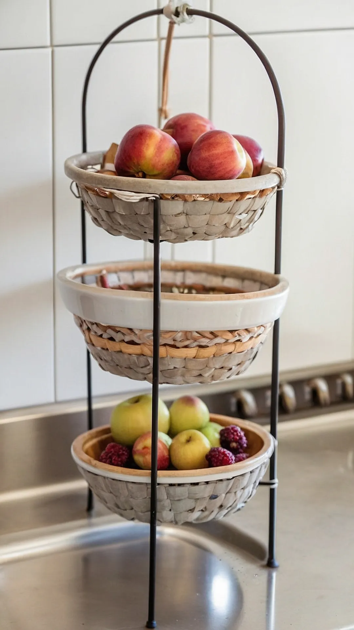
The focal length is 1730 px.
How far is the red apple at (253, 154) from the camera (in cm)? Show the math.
Endpoints: (238, 134), (257, 176)
Actual size ≈ 5.0 cm
Size in the image = √((257 - 238)² + (176 - 134)²) = 46 px
Distance from the camera = focal length · actual size / size in the image = 1730 · 5.0 / 46 = 188.0 cm
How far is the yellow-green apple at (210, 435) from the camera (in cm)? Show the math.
Endpoints: (211, 421), (211, 447)
Actual size ≈ 2.9 cm
Size in the image = 447 - 421 = 26 px
Distance from the camera = focal length · actual size / size in the image = 1730 · 2.9 / 26 = 193.0 cm
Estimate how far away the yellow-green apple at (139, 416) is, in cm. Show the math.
Endpoints: (110, 419), (169, 419)
Actual size ≈ 6.8 cm
Size in the image = 169 - 110 = 59 px
Distance from the camera = focal length · actual size / size in the image = 1730 · 6.8 / 59 = 199.4 cm
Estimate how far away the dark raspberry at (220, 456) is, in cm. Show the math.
Endpoints: (205, 456), (234, 456)
Actual size ≈ 3.2 cm
Size in the image = 234 - 205 = 29 px
Distance from the camera = focal length · actual size / size in the image = 1730 · 3.2 / 29 = 190.9 cm
